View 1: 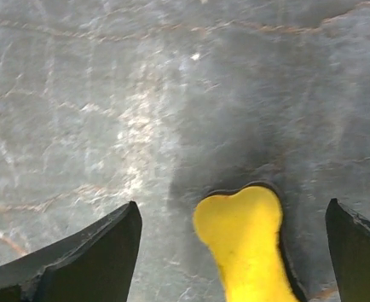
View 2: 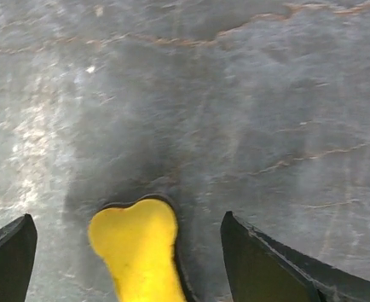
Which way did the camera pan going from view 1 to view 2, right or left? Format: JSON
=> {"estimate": "right"}
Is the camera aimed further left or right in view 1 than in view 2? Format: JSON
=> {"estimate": "left"}
